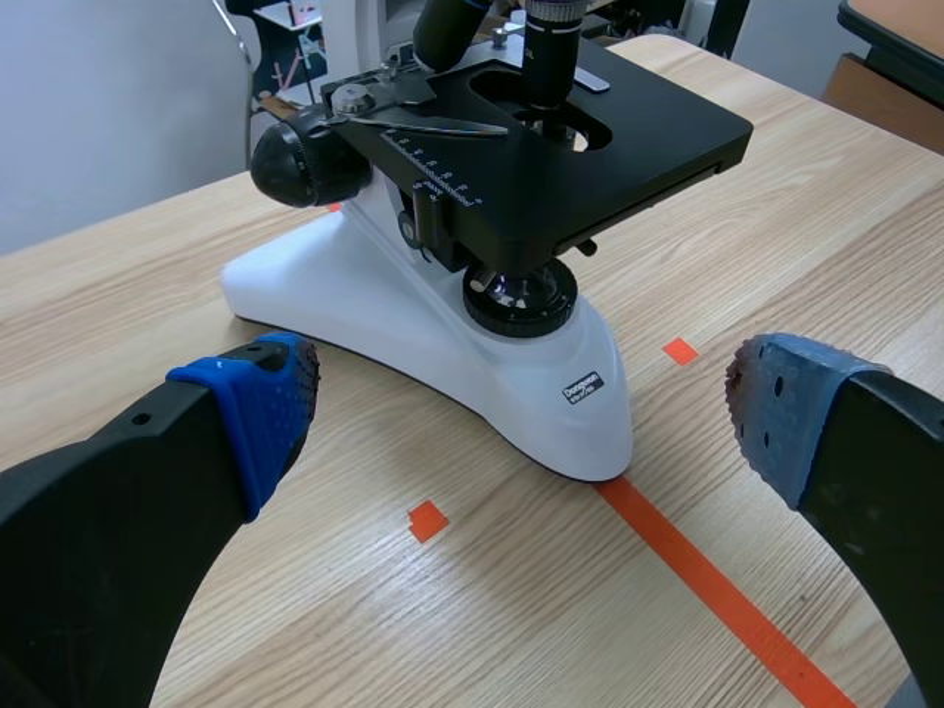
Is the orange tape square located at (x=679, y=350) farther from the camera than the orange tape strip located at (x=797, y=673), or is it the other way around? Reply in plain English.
Given the orange tape square located at (x=679, y=350) and the orange tape strip located at (x=797, y=673), the farther one from the lens is the orange tape square.
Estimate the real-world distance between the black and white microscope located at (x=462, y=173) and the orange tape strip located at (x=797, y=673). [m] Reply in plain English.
The straight-line distance between the black and white microscope located at (x=462, y=173) and the orange tape strip located at (x=797, y=673) is 0.283 m.
